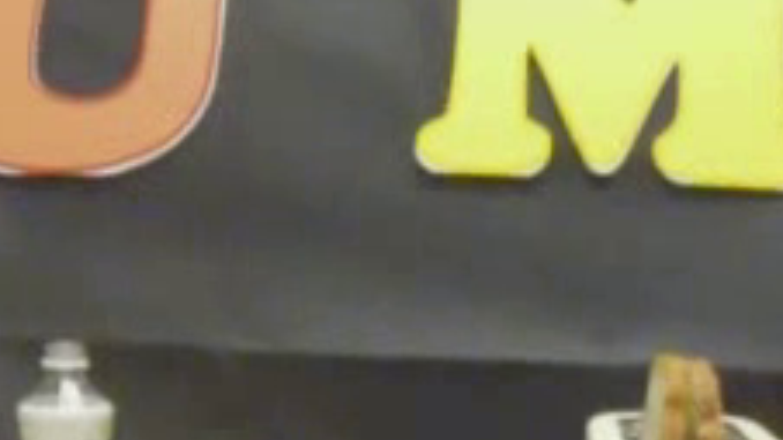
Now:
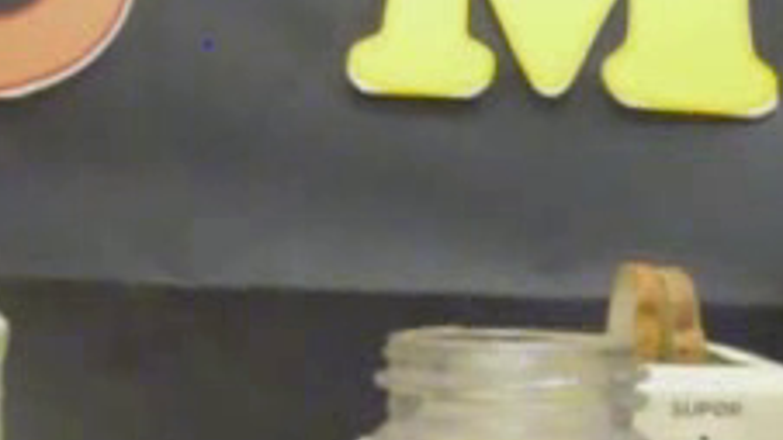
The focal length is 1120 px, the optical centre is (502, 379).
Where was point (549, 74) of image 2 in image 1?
[602, 153]
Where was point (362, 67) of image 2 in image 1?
[429, 148]
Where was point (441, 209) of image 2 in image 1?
[504, 280]
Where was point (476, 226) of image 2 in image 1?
[536, 295]
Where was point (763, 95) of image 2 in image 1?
out of view
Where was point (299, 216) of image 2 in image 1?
[374, 286]
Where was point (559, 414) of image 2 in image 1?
out of view
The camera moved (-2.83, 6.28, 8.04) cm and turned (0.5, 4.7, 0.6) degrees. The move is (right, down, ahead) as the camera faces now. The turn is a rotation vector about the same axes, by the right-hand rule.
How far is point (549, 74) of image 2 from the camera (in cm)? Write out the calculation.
In image 1: (602, 153)
Lens distortion: too large to triangulate
Estimated depth ≈ 83.8 cm
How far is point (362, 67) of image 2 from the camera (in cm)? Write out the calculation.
In image 1: (429, 148)
Lens distortion: too large to triangulate
Estimated depth ≈ 81.6 cm
